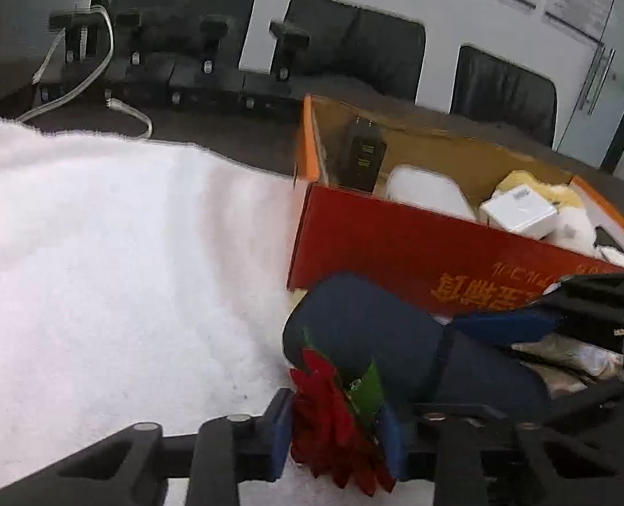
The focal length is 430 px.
Operator: Is the distance from the camera to point (131, 153) greater than the distance to the white towel at (52, 263)? Return a boolean.
Robot: True
Operator: The red artificial flower at (334, 432) — depth, in mm? Answer in a sentence.
Robot: The red artificial flower at (334, 432) appears at a camera distance of 138 mm.
Operator: Checking: how far is point (373, 183) from my camera right now, in mm? Answer in a sentence.
Robot: Seen from the camera, point (373, 183) lies at a depth of 386 mm.
Operator: How far away from the viewer does point (557, 205) sit, in mm? Answer in a sentence.
Robot: The distance from the camera to point (557, 205) comes out to 389 mm.
Operator: If I drew a straight line from the red artificial flower at (334, 432) to the white towel at (52, 263), how long would it be, in mm? Answer in a sentence.
Robot: The estimated distance from the white towel at (52, 263) to the red artificial flower at (334, 432) is 197 mm.
